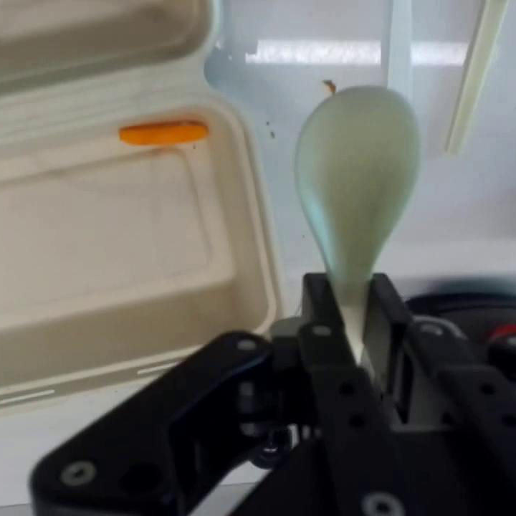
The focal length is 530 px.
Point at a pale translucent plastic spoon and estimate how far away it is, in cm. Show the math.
Position in the image: (356, 158)
Opposite edges: (322, 256), (382, 88)
Size in the image = √((382 - 322)² + (256 - 88)²) = 178 px
Real size ≈ 5.8 cm
Distance = focal length · real size / size in the image = 530 · 5.8 / 178 = 17.3 cm
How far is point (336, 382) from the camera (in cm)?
10.0
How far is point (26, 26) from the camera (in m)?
0.24
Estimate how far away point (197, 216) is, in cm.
31.3
